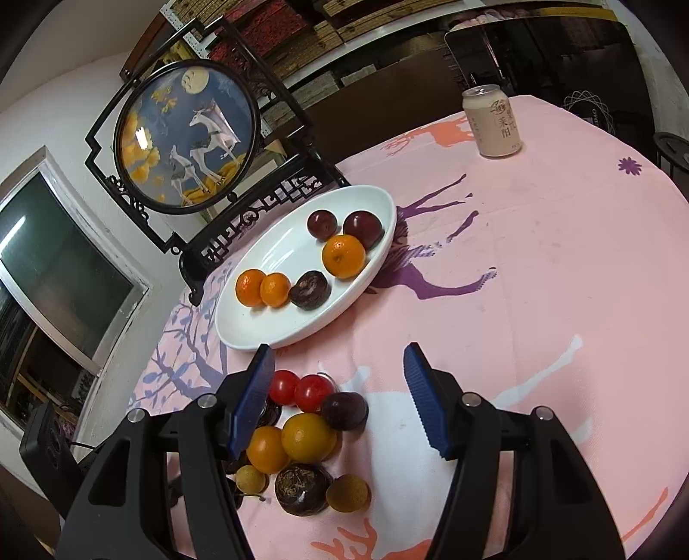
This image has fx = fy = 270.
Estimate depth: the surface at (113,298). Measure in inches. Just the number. 39.5
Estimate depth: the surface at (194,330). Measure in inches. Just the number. 16.3
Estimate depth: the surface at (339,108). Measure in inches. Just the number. 37.2
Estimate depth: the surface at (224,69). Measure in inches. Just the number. 12.6
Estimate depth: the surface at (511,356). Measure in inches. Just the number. 5.2
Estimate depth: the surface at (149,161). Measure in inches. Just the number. 14.6
